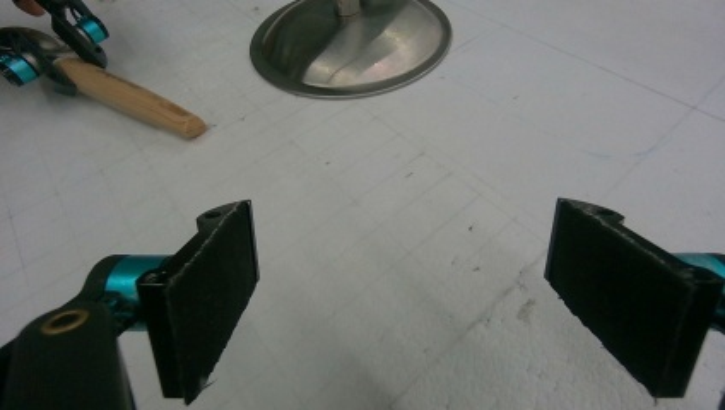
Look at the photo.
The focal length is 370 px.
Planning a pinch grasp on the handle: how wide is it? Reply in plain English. A gripper closing on the handle needs an opening of about 2.0 centimeters.
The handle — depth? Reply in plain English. Along the camera's viewing axis, the handle is 22.7 centimeters out.
